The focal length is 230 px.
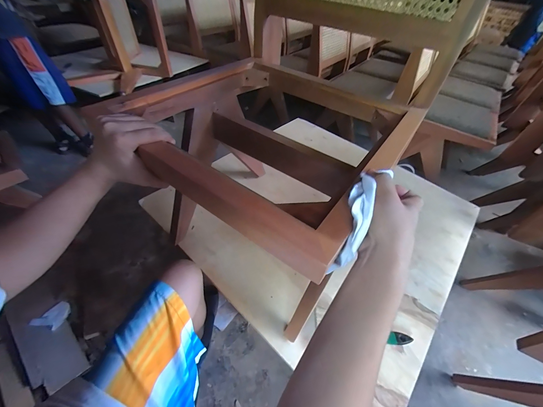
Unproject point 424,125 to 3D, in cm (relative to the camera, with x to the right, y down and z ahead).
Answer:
(89.8, -46.1, 137.1)

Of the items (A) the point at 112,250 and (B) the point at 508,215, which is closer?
(A) the point at 112,250

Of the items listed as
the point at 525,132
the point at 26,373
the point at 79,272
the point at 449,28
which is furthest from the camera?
the point at 525,132

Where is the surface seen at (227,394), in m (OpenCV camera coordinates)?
(-0.152, 0.657, 0.802)

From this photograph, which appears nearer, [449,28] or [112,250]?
[449,28]

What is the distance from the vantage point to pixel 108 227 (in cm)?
124.5

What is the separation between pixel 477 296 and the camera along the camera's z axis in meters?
1.127

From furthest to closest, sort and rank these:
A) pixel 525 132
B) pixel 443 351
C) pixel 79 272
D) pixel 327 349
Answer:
pixel 525 132
pixel 79 272
pixel 443 351
pixel 327 349

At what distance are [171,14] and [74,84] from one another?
1105mm

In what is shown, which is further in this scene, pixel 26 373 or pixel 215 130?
pixel 26 373

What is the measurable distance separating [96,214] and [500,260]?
7.308 ft

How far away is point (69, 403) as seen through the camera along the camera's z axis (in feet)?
1.292

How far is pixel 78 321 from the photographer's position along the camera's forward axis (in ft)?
3.019

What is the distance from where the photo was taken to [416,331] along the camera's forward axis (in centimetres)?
61.5

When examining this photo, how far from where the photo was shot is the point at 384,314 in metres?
0.234

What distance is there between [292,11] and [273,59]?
0.196 m

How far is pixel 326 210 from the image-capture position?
282mm

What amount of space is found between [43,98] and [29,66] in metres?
0.252

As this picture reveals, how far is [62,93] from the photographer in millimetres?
1370

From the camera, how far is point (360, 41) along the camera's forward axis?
6.575 ft

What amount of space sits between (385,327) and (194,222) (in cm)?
70.3

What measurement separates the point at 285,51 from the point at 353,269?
8.863 feet

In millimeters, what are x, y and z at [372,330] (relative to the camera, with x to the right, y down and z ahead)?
(101, 127, 233)
